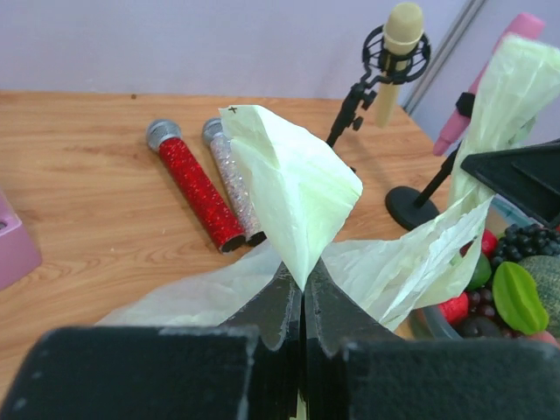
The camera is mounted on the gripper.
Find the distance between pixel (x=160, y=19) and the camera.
around 0.581 m
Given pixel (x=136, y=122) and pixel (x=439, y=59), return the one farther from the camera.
pixel (x=439, y=59)
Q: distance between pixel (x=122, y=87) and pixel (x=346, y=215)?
around 0.628 m
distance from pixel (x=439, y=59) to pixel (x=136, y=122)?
around 0.714 m
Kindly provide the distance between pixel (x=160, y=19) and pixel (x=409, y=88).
around 0.637 m
